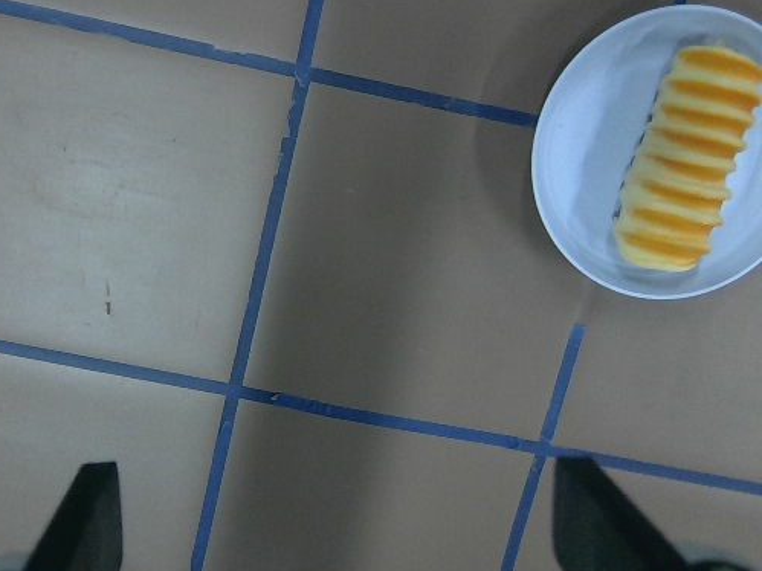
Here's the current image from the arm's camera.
Please report the up or down distance, in the wrist camera image, between the gripper's pointing line and the bread at pixel (675, 193).
up: 0.040 m
Gripper needs to face the plate at pixel (597, 109). What's the shift across and up/down?
right: 0.209 m; up: 0.096 m
What left-right shift would put the TCP in line with the bread at pixel (675, 193)?
right: 0.250 m
Looking down the gripper's axis, how far ahead of the tips is the plate at pixel (597, 109)?
about 0.351 m
